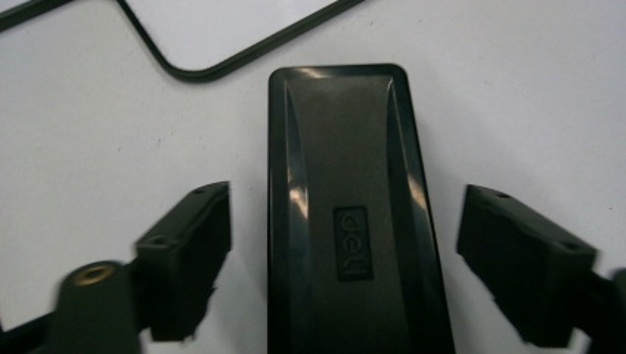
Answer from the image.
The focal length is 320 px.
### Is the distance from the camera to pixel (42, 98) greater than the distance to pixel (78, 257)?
yes

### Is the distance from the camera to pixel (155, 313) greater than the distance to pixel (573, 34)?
no

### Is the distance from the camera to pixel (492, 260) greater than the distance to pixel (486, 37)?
no

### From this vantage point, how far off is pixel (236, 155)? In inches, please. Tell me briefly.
About 5.1 in from the camera.

